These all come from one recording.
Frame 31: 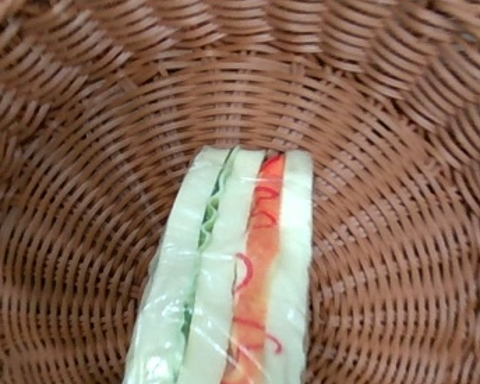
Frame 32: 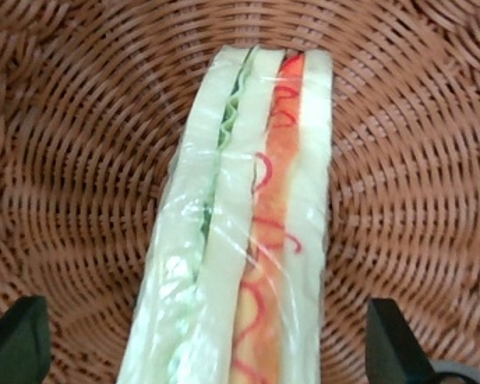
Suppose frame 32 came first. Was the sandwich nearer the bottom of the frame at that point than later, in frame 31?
no

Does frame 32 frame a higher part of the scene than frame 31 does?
no

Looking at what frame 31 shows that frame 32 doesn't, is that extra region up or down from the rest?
up

